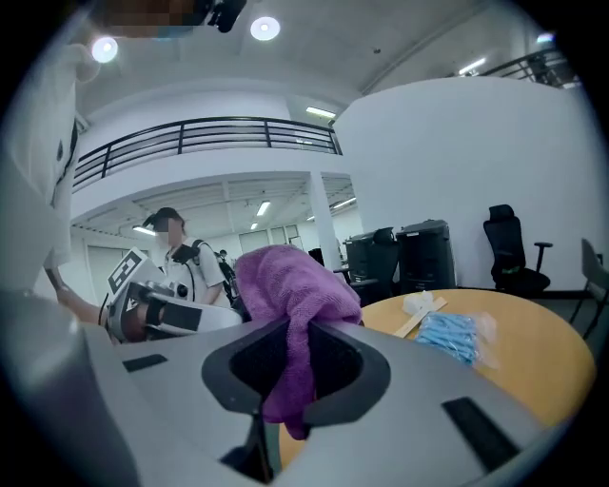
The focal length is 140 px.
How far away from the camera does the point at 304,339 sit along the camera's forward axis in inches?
3.78

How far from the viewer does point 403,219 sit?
1.90 metres

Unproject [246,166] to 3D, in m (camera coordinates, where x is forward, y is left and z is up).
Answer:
(1.873, 0.788, 1.173)

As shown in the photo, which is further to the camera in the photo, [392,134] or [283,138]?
[283,138]

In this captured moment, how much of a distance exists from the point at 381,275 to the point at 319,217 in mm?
1450

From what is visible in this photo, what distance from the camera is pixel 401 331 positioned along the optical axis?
0.42m

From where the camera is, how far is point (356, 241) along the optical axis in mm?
1926

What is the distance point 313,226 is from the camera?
5.76 meters

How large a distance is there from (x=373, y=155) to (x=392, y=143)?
0.40m

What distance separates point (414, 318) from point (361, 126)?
3.00m

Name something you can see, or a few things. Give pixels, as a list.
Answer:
- cloth (290, 290)

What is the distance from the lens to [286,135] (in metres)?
2.32

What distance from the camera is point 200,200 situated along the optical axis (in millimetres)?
2558

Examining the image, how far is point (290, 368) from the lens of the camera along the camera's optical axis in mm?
94

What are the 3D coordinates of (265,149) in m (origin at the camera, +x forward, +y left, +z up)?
(1.977, 0.563, 1.532)

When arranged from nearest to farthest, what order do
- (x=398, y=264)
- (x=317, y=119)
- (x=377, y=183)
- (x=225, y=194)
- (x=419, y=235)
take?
(x=419, y=235), (x=398, y=264), (x=377, y=183), (x=225, y=194), (x=317, y=119)

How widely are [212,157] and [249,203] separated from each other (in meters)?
1.54

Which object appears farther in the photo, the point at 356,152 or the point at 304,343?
the point at 356,152
